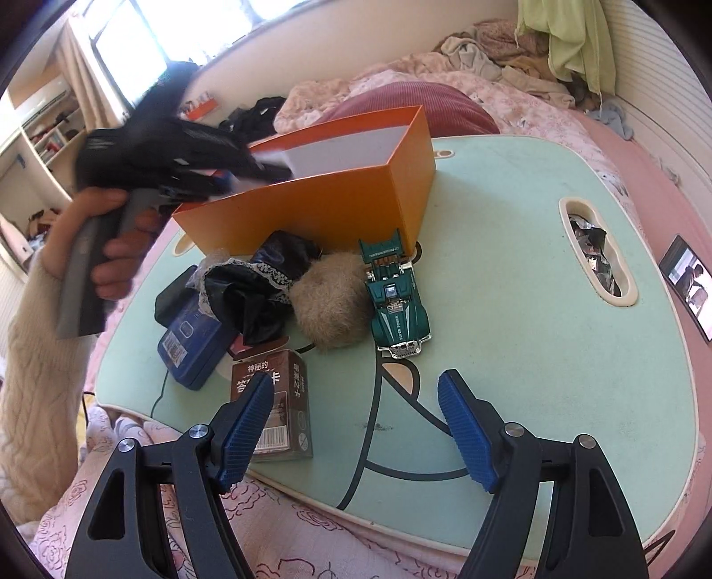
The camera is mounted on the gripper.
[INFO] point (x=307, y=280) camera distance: 16.5 cm
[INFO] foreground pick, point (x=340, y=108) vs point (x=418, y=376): point (x=418, y=376)
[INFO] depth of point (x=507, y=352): 13.0 cm
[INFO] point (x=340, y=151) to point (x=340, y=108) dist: 20.2 cm
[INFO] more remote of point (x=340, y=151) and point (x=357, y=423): point (x=340, y=151)
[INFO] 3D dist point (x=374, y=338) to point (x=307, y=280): 5.3 cm
